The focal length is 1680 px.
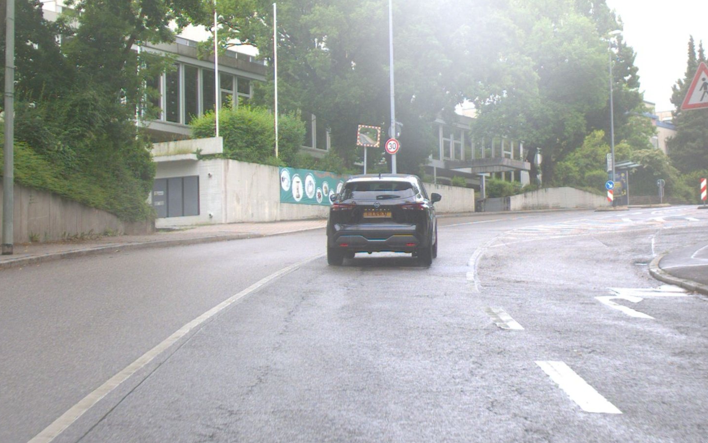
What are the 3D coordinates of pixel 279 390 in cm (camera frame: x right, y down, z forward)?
(-54, 121, 1217)

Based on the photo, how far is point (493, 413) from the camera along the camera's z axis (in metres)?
11.0

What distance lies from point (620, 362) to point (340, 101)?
2361 inches

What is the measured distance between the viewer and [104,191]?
137ft

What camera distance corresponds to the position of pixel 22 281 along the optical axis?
939 inches

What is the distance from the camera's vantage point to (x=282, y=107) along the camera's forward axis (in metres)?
68.4

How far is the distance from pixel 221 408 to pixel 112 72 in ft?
124

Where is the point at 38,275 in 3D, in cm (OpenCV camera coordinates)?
(-477, 81, 2551)

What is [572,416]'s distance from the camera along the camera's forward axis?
35.5 ft

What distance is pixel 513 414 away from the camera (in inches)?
434

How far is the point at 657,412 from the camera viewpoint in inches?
436

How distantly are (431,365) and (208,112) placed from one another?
52489 millimetres

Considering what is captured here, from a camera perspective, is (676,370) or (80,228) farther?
(80,228)

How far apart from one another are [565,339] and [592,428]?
17.8ft

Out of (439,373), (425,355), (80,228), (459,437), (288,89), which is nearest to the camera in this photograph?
(459,437)

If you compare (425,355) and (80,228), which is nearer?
(425,355)

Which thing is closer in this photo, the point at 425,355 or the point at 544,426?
the point at 544,426

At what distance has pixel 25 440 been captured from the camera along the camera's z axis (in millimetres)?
9840

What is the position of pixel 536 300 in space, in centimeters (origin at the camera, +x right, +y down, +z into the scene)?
(228, 98, 2106)

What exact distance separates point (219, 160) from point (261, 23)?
12.6 m

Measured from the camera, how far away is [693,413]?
11.1m

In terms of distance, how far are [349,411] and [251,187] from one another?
2102 inches

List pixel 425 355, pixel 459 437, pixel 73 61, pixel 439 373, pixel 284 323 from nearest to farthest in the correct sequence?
pixel 459 437 < pixel 439 373 < pixel 425 355 < pixel 284 323 < pixel 73 61
